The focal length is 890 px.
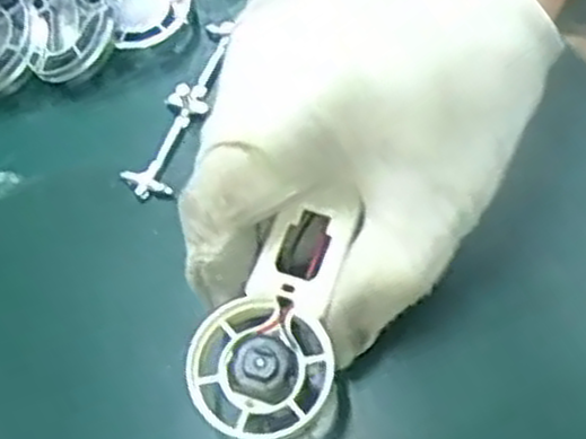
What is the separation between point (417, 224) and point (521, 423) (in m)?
0.07

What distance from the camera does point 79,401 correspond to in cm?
28.0

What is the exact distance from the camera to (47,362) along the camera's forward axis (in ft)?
0.94

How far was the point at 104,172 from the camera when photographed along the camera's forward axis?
0.30m

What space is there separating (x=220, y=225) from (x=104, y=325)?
0.247 ft

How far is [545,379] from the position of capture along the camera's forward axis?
26.2 cm

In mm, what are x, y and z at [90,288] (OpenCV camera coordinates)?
(-66, 22, 293)

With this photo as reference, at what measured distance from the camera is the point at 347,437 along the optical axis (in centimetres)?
25.7

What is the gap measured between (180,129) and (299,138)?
90 millimetres

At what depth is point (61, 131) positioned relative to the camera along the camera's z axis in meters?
0.32

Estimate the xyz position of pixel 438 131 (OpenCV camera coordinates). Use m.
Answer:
(0.038, -0.023, 0.232)

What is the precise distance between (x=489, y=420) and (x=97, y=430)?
4.68 inches

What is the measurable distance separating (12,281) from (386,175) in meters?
0.14

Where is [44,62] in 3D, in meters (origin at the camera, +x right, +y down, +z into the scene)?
(-0.085, -0.054, 0.312)

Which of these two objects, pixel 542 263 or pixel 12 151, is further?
pixel 12 151

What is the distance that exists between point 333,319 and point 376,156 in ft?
0.16

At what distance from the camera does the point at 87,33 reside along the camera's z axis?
1.013ft

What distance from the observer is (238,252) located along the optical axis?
9.52 inches

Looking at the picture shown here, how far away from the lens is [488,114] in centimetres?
23.7

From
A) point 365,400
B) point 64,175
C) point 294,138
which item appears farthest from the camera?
point 64,175

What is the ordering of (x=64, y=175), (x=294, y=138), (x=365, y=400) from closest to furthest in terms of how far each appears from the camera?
(x=294, y=138) → (x=365, y=400) → (x=64, y=175)

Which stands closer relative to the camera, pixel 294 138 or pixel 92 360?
pixel 294 138
